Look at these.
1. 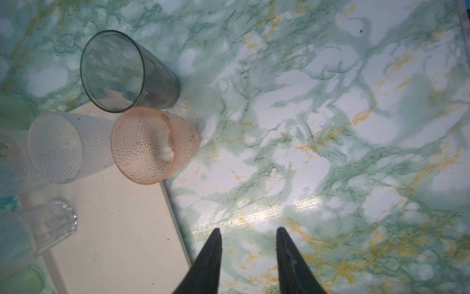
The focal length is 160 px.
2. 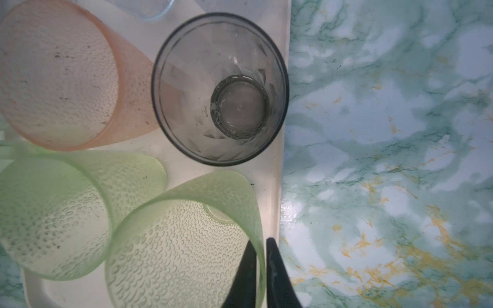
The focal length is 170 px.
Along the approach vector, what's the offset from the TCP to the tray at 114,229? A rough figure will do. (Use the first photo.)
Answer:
124 millimetres
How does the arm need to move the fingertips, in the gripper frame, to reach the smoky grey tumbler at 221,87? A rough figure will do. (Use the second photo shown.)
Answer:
left by 34 millimetres, up by 63 millimetres, forward by 107 millimetres
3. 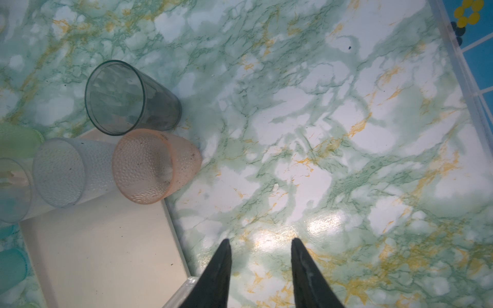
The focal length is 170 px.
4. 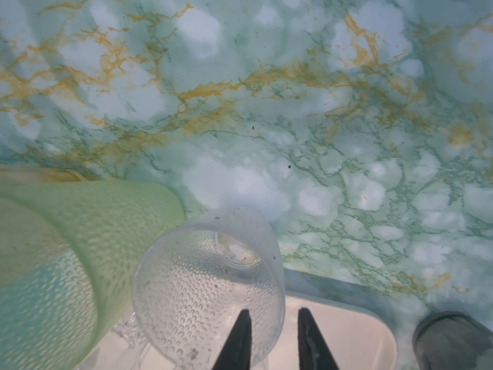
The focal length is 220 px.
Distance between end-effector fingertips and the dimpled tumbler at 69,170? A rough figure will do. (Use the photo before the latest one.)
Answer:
227 millimetres
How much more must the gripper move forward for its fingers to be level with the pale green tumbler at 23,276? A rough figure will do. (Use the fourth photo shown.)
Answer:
29 millimetres
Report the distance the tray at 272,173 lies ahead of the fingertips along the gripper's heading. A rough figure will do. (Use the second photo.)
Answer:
83 millimetres
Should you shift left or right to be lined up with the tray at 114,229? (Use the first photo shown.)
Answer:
left
